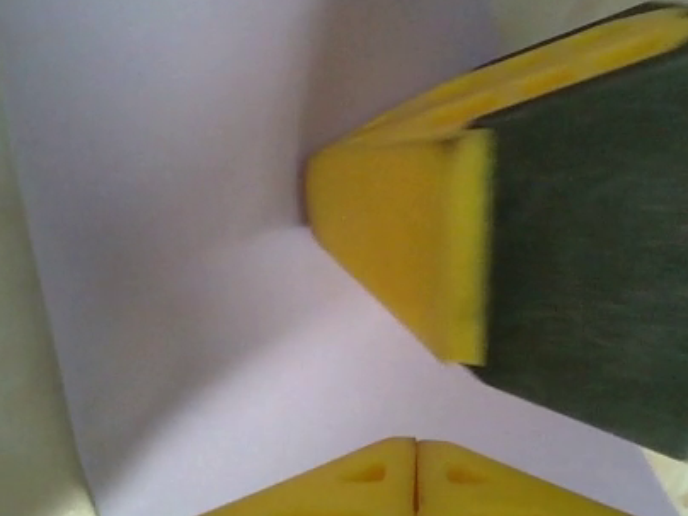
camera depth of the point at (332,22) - 109mm
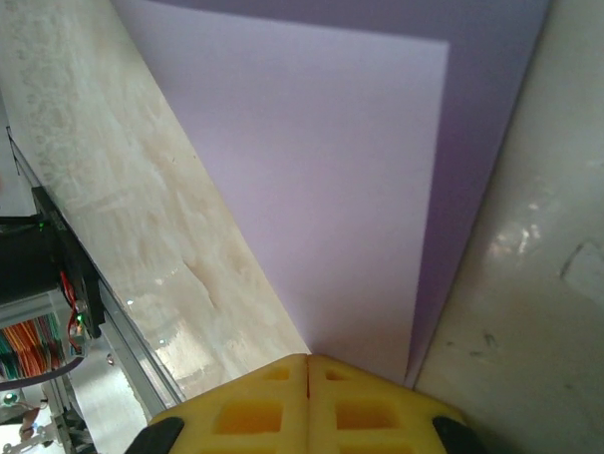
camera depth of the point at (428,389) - 70mm
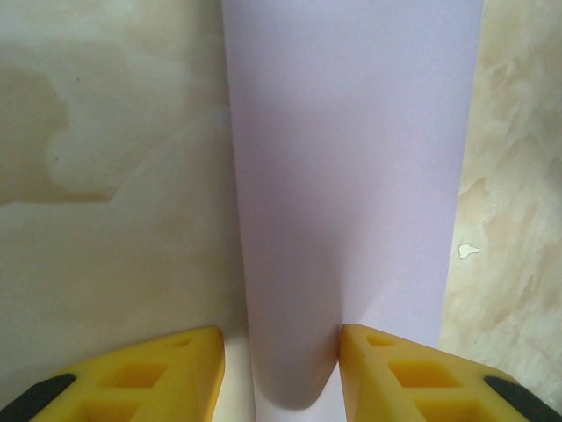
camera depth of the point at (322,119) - 84mm
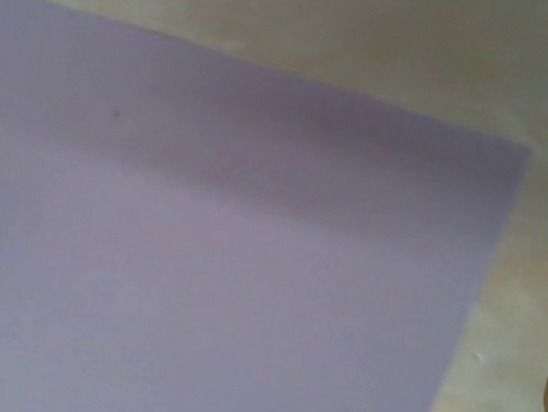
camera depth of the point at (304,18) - 125mm
